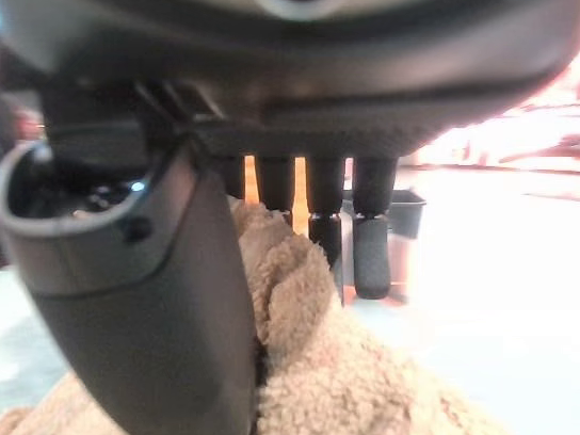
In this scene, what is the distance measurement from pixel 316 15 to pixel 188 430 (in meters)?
0.071

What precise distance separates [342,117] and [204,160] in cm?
2.5

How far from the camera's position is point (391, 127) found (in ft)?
0.202

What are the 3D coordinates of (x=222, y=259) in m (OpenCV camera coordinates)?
(-0.012, 0.008, 0.057)

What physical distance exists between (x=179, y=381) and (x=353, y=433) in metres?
0.035

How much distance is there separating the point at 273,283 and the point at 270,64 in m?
0.047

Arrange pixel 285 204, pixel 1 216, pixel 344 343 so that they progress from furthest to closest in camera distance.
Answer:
pixel 285 204 > pixel 344 343 > pixel 1 216

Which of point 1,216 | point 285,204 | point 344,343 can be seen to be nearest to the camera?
point 1,216

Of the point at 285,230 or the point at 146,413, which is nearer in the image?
the point at 146,413

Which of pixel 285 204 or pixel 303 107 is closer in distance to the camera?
pixel 303 107

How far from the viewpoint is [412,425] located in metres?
0.060

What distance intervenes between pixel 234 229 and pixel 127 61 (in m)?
0.031

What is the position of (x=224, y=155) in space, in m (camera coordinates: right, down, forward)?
(-0.019, -0.018, 0.093)

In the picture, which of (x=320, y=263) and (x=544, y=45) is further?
(x=320, y=263)

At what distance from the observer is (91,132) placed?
0.047 metres

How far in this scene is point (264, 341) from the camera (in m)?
0.070

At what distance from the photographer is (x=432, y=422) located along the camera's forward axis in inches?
2.41

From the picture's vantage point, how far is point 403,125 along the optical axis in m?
0.059

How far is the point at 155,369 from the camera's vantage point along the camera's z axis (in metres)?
0.051

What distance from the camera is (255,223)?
0.300ft

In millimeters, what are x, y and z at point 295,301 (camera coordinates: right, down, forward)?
(1, 19, 72)

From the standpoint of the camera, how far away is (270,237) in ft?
0.286

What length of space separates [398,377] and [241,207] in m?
0.062
